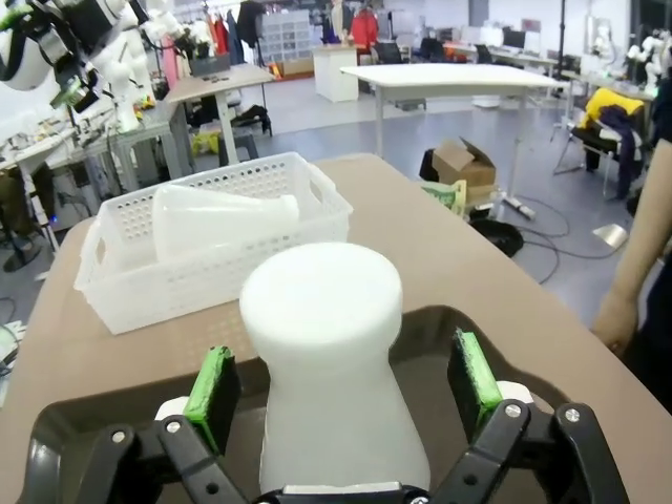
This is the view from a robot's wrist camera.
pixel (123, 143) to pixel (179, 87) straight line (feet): 2
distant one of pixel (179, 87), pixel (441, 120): pixel (441, 120)
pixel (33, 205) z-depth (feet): 6
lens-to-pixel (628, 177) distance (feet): 7
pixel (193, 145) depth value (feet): 11
